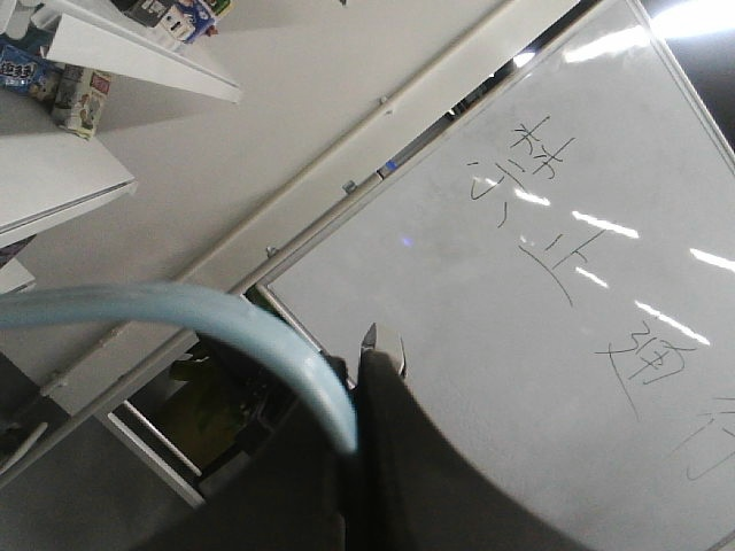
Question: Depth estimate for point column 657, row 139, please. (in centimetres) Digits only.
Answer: 101.9

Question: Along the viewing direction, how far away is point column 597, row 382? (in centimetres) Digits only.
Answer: 109.8

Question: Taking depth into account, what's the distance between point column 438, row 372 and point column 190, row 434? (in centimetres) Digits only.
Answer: 94.5

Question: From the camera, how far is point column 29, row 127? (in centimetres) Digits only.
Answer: 90.2

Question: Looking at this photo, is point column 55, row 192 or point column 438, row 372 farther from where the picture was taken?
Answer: point column 438, row 372

